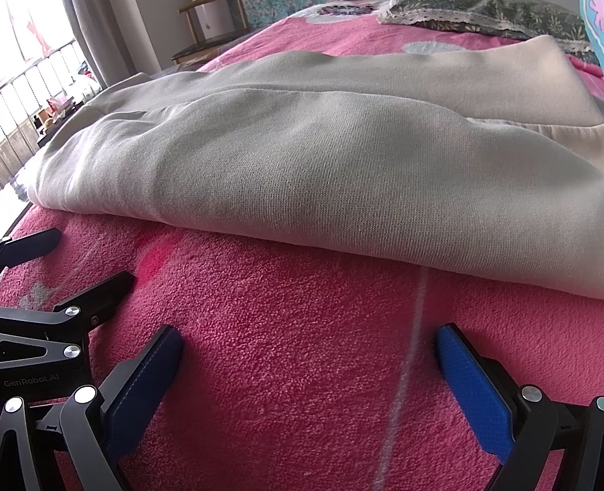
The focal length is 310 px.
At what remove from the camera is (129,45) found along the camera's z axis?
220.1cm

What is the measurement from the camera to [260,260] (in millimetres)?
118

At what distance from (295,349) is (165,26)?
9.848 feet

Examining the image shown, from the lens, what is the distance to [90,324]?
10.2cm

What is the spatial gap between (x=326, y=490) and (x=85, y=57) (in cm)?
339.3

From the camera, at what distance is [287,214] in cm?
9.8

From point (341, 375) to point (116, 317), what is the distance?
96 mm

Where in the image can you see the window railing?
(5,119)

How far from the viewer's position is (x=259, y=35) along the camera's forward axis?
21.55 inches

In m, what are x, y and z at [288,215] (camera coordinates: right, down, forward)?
(-0.004, -0.010, 0.098)

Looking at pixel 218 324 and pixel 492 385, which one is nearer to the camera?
pixel 492 385

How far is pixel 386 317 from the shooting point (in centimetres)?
9.5

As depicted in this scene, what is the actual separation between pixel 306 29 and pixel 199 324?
0.58 metres

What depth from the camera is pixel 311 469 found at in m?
0.07

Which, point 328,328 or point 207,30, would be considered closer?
point 328,328

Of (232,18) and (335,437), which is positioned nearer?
(335,437)

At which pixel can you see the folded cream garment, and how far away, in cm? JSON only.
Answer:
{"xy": [352, 159], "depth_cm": 9.5}

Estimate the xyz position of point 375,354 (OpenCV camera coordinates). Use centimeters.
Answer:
(2.3, 3.4, 8.9)

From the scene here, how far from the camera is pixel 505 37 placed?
0.27 metres
